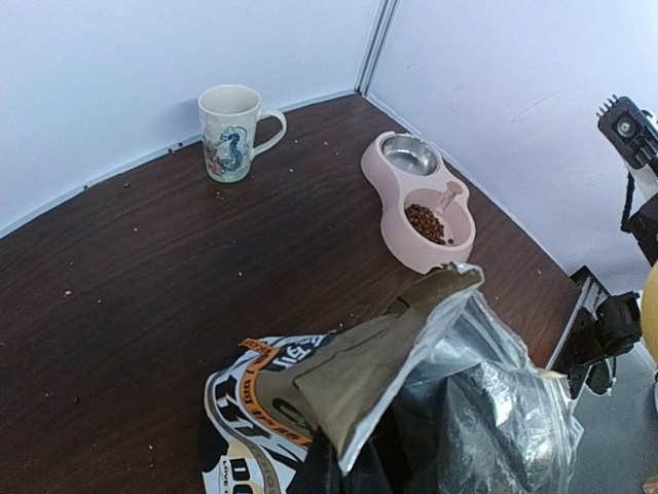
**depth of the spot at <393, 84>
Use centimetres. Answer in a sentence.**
From where the picture was taken, the spot at <393, 84> is about 78.9 cm away.

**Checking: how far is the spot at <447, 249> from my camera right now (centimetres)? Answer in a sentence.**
The distance from the camera to the spot at <447, 249> is 49.7 cm.

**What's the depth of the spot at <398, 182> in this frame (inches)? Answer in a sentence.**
From the viewpoint of this photo, the spot at <398, 182> is 21.9 in away.

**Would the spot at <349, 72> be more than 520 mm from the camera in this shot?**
Yes

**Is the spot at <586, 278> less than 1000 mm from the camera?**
Yes

